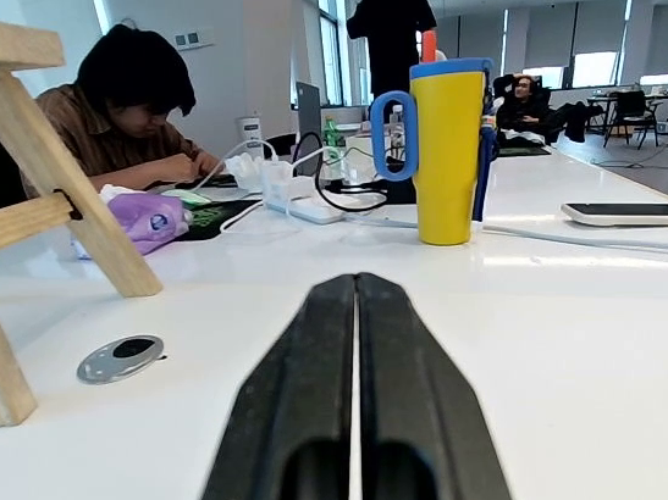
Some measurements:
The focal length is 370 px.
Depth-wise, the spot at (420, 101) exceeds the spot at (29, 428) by 19.7 cm.
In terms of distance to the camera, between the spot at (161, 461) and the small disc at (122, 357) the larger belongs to the small disc at (122, 357).
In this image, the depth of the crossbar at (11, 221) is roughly 27.5 cm.
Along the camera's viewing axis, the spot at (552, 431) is 18.6 cm out.
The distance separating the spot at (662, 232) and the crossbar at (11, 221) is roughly 64.6 cm.
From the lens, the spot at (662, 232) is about 43.4 cm away.
